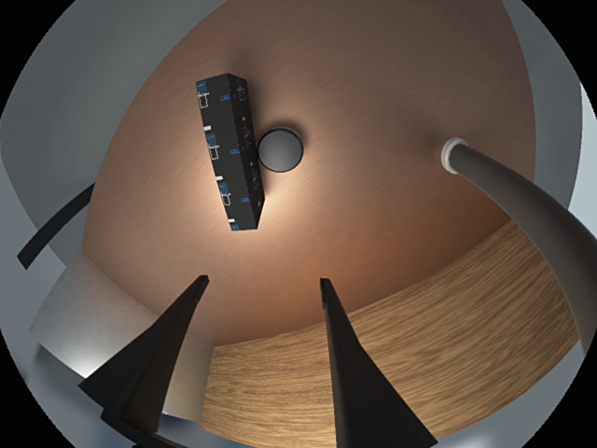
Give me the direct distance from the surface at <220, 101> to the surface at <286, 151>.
around 15.1 centimetres
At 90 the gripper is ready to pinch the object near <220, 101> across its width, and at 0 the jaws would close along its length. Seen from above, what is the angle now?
around 86 degrees
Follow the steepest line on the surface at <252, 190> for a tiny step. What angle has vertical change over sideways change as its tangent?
around 89 degrees
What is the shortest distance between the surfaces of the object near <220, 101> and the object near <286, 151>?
around 0.7 centimetres
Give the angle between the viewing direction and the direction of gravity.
around 35 degrees
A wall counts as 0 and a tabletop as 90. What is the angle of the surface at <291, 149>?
around 90 degrees
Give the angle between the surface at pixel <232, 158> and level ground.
around 0 degrees
